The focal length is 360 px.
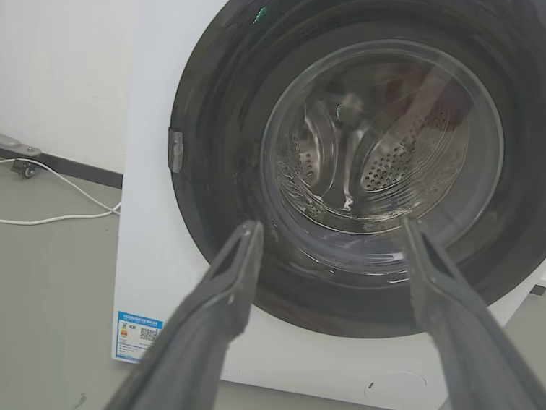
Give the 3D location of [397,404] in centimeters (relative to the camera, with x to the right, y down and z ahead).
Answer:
(23.5, 38.4, 64.5)

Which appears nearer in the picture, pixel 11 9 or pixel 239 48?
pixel 239 48

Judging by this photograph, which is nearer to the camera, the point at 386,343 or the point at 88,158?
the point at 386,343

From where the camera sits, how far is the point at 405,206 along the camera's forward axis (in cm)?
51.3

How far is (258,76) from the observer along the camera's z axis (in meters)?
0.390

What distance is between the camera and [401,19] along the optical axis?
1.129 feet

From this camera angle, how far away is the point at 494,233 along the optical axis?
0.427m

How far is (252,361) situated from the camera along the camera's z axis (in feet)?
2.027

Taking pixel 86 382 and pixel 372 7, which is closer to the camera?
pixel 372 7

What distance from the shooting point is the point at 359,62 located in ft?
1.318

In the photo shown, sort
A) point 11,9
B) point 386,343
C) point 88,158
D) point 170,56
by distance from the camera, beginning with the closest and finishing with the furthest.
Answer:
1. point 170,56
2. point 386,343
3. point 11,9
4. point 88,158

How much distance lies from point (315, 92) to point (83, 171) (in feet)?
3.165

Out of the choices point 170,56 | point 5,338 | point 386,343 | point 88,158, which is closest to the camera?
point 170,56

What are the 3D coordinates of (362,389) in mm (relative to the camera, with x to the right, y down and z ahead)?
(162, 339, 628)

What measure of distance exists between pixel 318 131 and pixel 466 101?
0.190 m

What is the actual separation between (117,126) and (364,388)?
36.79 inches

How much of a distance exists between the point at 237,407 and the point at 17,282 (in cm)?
51.8

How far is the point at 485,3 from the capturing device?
0.310 metres

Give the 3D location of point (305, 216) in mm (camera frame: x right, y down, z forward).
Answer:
(48, 17, 522)

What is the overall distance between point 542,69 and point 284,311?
17.11 inches

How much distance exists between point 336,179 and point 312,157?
4.9 cm

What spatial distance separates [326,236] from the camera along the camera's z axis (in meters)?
0.537

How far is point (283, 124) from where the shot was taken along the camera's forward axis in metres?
0.449
